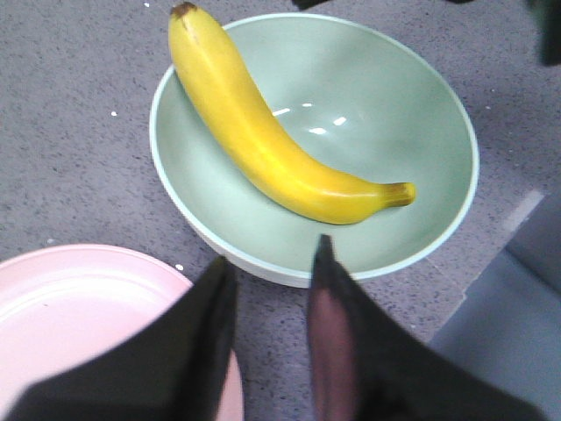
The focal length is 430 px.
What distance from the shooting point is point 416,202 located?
0.925ft

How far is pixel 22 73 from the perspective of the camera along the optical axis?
37.7cm

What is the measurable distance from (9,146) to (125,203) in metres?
0.107

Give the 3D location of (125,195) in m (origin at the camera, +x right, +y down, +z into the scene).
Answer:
(-0.117, 0.003, 0.326)

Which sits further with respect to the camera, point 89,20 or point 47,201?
point 89,20

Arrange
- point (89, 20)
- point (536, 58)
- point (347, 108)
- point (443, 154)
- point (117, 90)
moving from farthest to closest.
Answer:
point (536, 58) > point (89, 20) > point (117, 90) > point (347, 108) > point (443, 154)

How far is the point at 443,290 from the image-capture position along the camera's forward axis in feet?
1.038

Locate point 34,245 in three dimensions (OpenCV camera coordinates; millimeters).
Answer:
(-171, 37, 300)

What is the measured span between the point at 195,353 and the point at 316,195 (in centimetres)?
22.4

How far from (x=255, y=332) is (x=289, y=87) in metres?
0.187

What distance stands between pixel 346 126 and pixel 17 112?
0.885 ft

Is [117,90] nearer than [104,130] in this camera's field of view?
No

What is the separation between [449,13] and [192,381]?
0.519m

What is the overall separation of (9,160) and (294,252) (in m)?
0.230

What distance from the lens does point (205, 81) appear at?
0.256m

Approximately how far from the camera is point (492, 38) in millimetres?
476

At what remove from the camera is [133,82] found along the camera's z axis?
0.386 meters

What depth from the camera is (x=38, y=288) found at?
0.902 feet

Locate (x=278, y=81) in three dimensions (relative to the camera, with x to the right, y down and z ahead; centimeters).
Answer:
(-0.2, -8.6, 33.8)

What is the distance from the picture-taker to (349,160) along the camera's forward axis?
338 millimetres

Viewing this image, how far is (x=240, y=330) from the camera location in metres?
0.286

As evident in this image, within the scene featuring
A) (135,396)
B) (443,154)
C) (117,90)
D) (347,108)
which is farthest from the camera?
(117,90)
